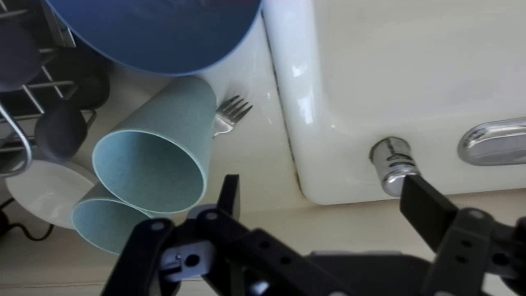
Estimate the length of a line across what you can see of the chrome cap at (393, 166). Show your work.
Actual size ≈ 3.9 cm
Edges: (377, 174), (412, 158)
Apparent size = √((412 − 377)² + (174 − 158)²) = 38 px
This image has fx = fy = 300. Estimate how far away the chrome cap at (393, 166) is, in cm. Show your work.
Distance = focal length × actual size / apparent size = 300 × 3.9 / 38 = 30.8 cm
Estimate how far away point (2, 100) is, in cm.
30.4
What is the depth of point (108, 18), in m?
0.254
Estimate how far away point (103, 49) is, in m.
0.242
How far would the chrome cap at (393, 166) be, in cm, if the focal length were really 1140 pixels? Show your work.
Distance = focal length × actual size / apparent size = 1140 × 3.9 / 38 = 117.0 cm
